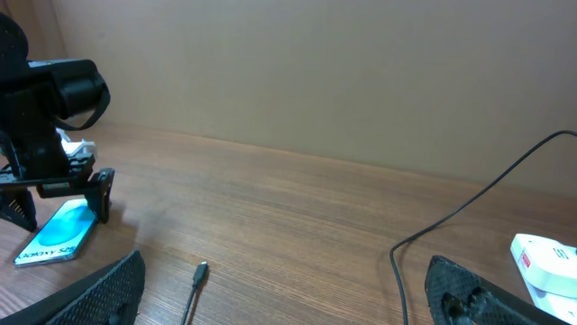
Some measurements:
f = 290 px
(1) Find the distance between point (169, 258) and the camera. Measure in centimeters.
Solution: That's 36.5 cm.
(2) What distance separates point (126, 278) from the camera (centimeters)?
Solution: Roughly 8.4 cm from the viewpoint.
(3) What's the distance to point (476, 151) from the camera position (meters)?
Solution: Depth: 0.530 m.
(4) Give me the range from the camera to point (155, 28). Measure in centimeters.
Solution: Approximately 71.6 cm.
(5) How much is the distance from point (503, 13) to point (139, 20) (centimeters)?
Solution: Around 76.8 cm.
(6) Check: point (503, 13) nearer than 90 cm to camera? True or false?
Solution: True
